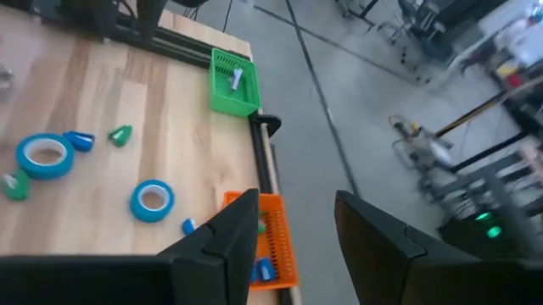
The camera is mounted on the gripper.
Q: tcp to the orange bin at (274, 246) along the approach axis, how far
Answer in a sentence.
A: Moving straight along its axis, the tool tip reaches the level of the orange bin at (274, 246) after 11.8 inches.
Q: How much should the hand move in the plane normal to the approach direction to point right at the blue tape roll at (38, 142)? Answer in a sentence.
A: The in-plane displacement from the gripper axis to the blue tape roll at (38, 142) amounts to 13.0 inches to the left and 2.4 inches down.
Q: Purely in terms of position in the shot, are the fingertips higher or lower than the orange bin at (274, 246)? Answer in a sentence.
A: In the shot, the fingertips appear higher than the orange bin at (274, 246).
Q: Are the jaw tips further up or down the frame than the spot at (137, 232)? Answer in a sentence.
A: The jaw tips are further up in the frame.
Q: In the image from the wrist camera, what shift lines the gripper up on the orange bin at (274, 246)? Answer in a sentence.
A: The in-plane displacement between the gripper axis and the orange bin at (274, 246) amounts to 0.3 inches to the left and 10.6 inches down.
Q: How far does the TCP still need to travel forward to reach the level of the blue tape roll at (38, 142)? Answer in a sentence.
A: Along the tool axis, the blue tape roll at (38, 142) sits beyond the tool tip by 10.1 inches.
